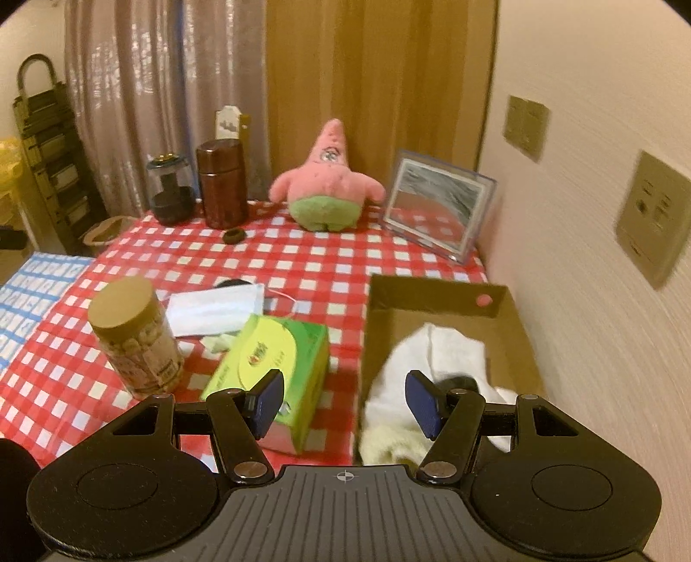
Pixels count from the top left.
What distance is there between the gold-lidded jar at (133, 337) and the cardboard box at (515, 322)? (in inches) About 18.8 inches
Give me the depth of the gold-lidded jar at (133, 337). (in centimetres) About 29.5 centimetres
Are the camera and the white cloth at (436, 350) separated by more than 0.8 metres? No
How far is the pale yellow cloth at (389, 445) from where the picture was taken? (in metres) About 0.249 metres
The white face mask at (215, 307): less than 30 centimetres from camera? No
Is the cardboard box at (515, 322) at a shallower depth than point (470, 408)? No
